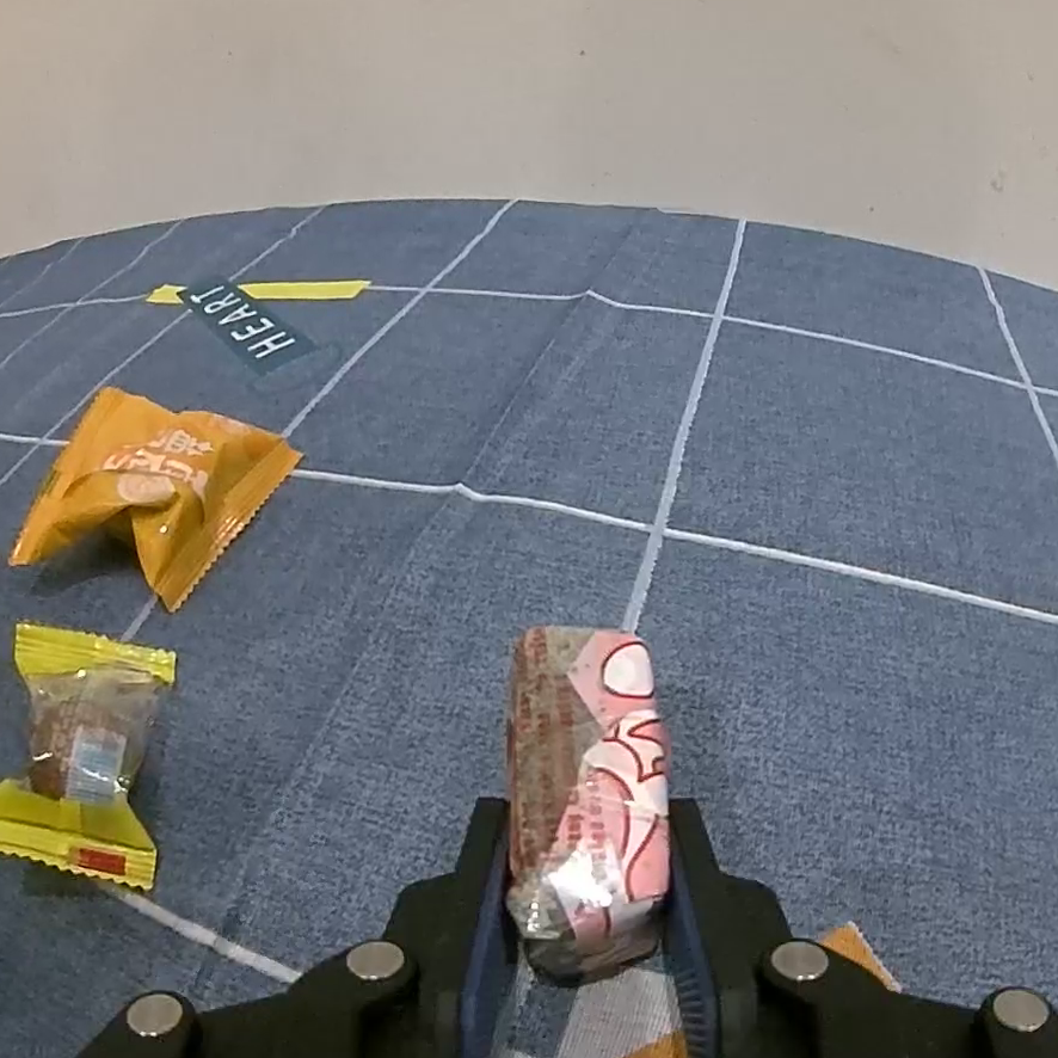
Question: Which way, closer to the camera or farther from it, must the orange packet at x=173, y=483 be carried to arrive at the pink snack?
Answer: Closer.

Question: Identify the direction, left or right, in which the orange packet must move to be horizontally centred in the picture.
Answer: Right.

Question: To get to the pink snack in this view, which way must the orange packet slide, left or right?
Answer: Right.

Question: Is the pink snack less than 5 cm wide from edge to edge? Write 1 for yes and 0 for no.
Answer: 1

